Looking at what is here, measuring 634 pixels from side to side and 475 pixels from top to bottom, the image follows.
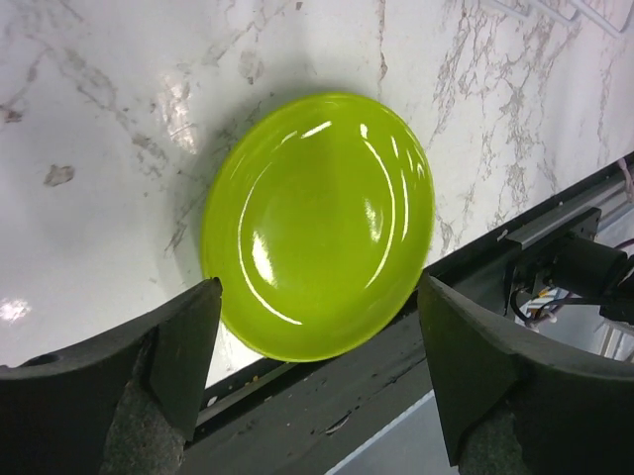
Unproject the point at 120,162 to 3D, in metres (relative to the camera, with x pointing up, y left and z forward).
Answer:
(0.032, 0.084, 0.159)

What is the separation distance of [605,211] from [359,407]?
1.480 ft

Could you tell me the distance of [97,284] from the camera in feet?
0.560

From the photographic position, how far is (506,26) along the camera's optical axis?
10.79 inches

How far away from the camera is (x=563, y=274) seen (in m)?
0.427

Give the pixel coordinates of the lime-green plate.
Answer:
(317, 225)

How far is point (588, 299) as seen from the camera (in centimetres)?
41.0

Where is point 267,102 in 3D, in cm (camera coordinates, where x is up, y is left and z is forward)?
(6.7, 2.7, 18.9)

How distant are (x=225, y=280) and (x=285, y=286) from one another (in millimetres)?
44

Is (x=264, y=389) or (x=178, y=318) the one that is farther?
(x=264, y=389)

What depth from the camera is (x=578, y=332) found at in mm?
642

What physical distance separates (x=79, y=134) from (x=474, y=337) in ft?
0.509

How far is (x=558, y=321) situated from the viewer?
555 millimetres

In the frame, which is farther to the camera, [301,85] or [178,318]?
[301,85]

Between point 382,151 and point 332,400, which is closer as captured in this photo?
point 382,151

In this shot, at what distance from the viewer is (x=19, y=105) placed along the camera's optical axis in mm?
135

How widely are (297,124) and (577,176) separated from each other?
387 mm

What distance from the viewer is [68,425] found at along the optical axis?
0.061 m
